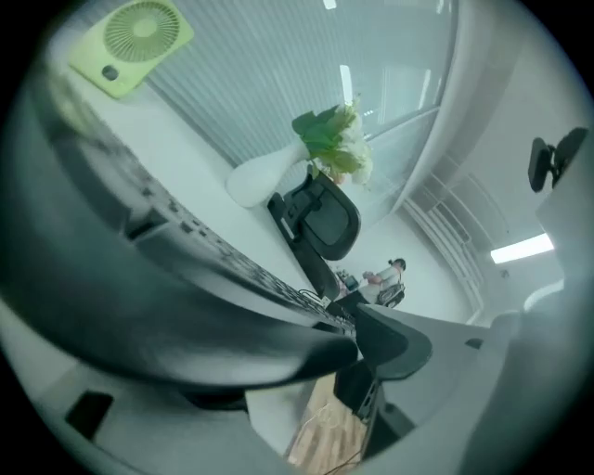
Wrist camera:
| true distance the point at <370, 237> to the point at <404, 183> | 3.9 ft |
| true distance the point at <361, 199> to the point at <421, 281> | 7.4 ft |
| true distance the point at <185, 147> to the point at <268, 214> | 1.2 ft |
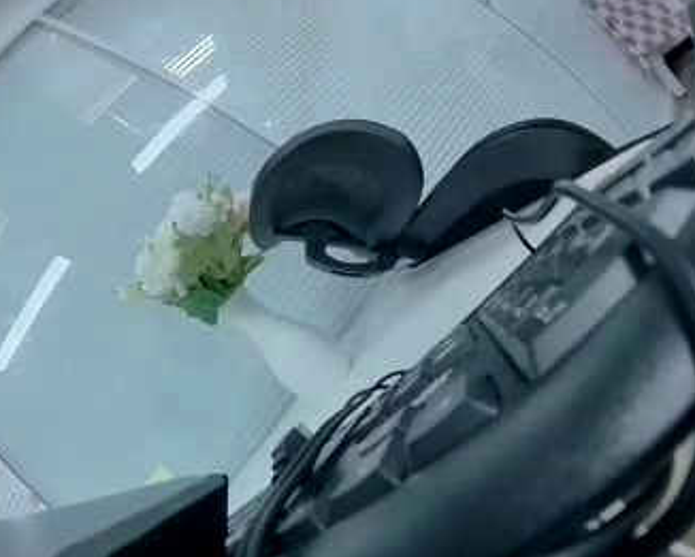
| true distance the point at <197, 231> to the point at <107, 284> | 1.6 ft |
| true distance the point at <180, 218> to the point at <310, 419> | 1.1 ft |
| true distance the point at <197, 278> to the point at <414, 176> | 0.9 ft |
